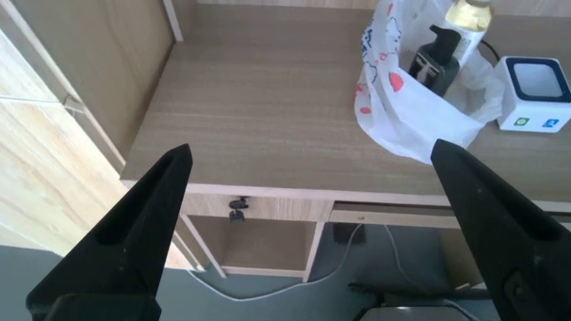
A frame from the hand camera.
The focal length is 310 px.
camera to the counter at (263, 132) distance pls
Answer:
I'd estimate 49.3cm.
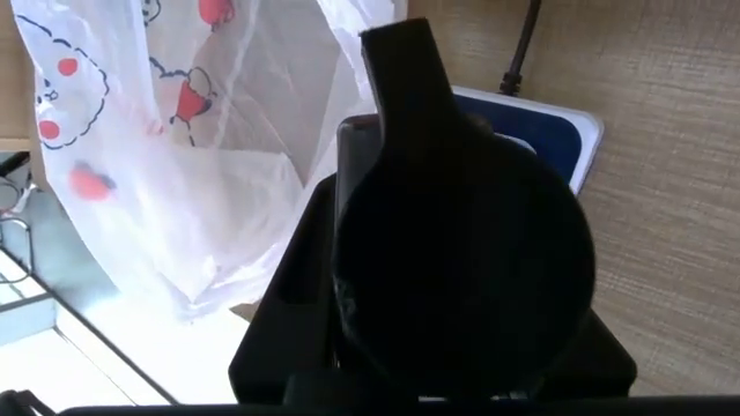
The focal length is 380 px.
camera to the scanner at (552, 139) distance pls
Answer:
I'd estimate 13.9cm.
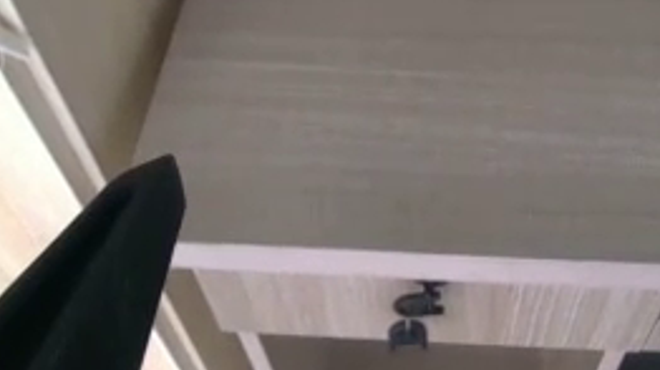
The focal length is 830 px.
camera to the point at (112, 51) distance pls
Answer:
I'd estimate 50.6cm.
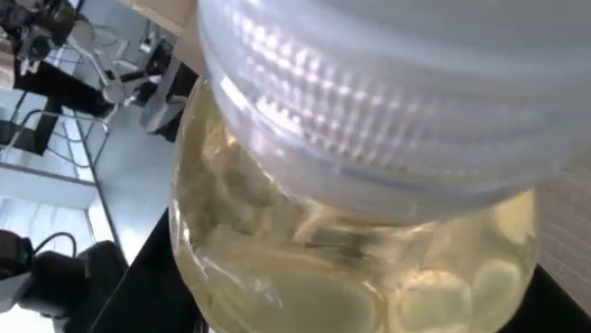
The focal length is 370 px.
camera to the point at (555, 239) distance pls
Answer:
I'd estimate 28.3cm.
